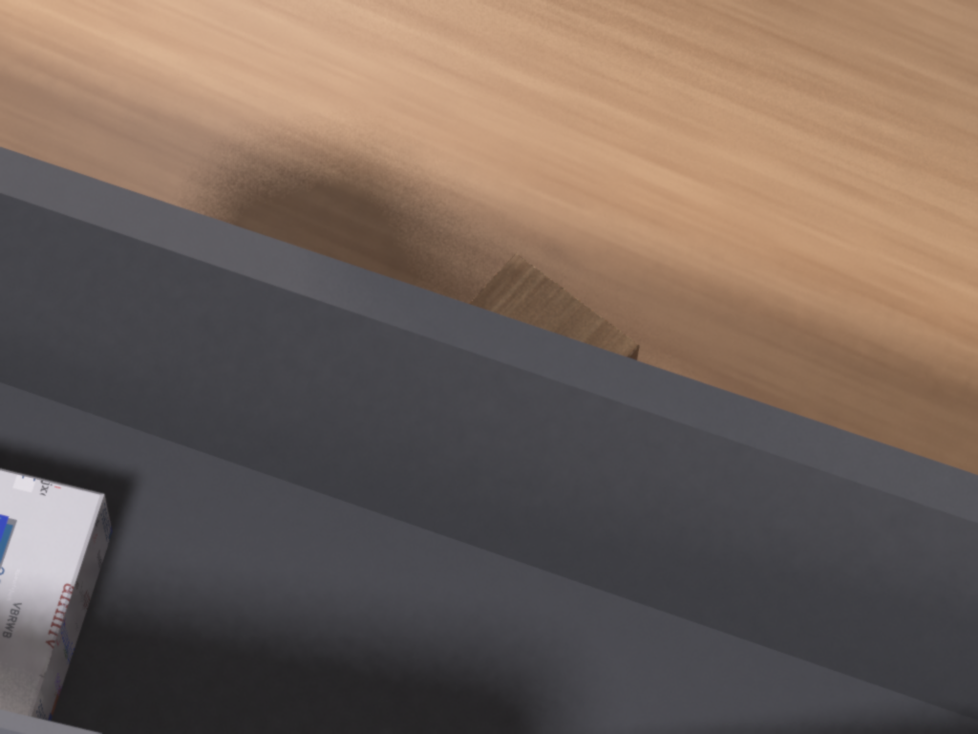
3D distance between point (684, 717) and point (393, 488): 96mm.
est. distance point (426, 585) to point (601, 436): 103mm.
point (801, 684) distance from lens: 805mm.
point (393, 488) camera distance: 803mm.
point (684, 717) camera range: 800mm.
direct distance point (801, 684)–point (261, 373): 164mm.
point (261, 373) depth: 767mm.
